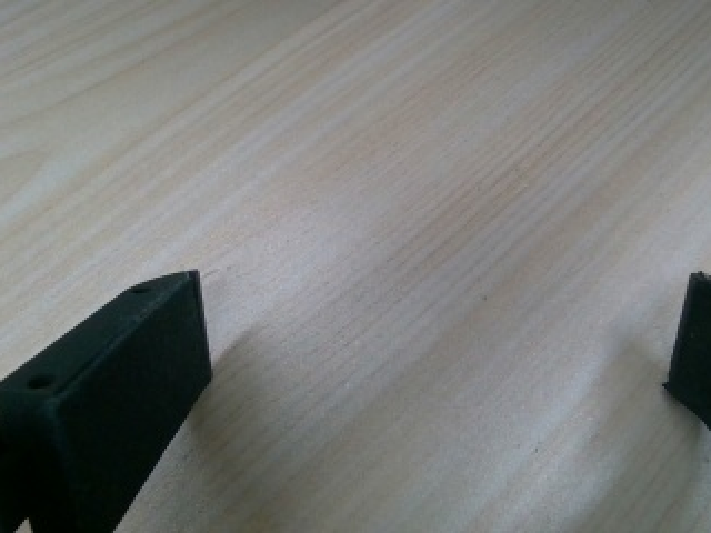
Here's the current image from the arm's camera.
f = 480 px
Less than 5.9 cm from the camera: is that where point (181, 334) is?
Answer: no
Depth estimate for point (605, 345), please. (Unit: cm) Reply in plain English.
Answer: The range from the camera to point (605, 345) is 9.9 cm.
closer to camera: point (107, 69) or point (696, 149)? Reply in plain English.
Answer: Weighing point (107, 69) against point (696, 149) for camera distance, the nearer is point (696, 149).
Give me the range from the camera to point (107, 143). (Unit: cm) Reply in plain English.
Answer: Looking through the camera, point (107, 143) is about 13.2 cm away.
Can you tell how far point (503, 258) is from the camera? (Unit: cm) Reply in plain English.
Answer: The scene depth at point (503, 258) is 10.9 cm.
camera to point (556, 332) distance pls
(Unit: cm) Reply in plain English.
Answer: From where the picture was taken, point (556, 332) is about 10.1 cm away.
